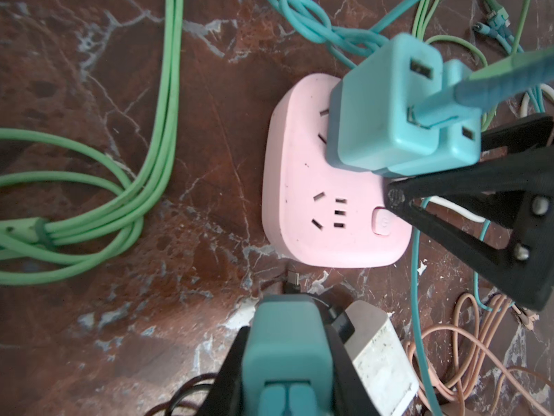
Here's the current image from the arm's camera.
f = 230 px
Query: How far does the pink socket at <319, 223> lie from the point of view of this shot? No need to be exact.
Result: Around 0.12 metres.
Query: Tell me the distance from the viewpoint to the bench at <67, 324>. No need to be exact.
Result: About 0.11 metres.
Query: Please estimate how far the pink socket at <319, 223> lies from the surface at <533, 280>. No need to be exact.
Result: roughly 0.09 metres
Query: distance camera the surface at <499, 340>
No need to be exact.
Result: About 0.25 metres.
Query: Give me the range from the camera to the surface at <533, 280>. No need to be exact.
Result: Roughly 0.09 metres from the viewpoint.
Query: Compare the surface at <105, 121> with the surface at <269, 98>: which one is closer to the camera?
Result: It's the surface at <105, 121>.
